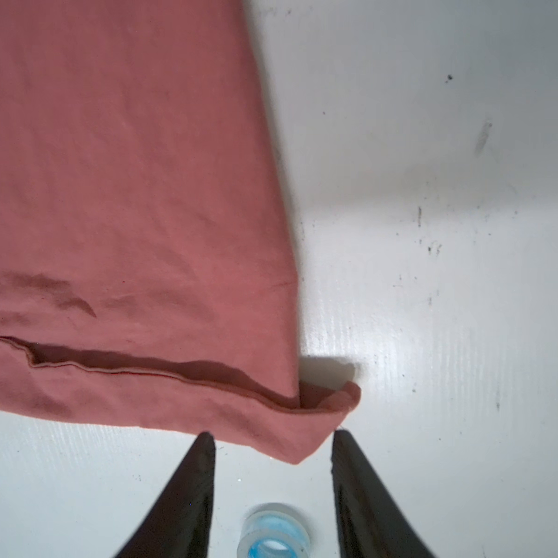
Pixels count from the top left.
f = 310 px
Aligning the claw with the cloth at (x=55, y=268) in the tool frame takes 0.132 meters left and 0.002 meters up.
The cloth appears at a camera distance of 0.194 meters.
